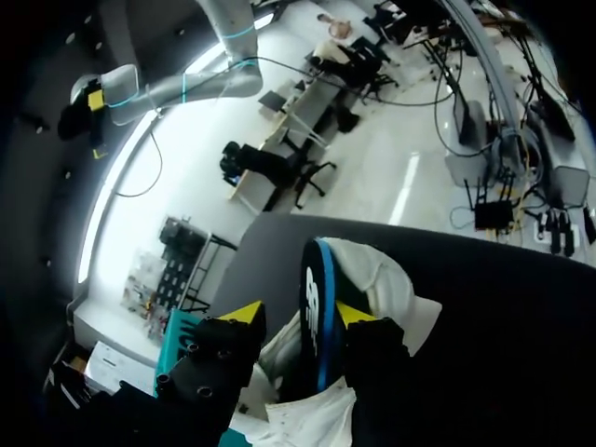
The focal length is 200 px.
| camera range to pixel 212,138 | 103 inches |
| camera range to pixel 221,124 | 104 inches |
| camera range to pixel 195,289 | 109 inches |
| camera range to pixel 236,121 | 108 inches |
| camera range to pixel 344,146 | 88 inches |
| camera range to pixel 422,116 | 51 inches |
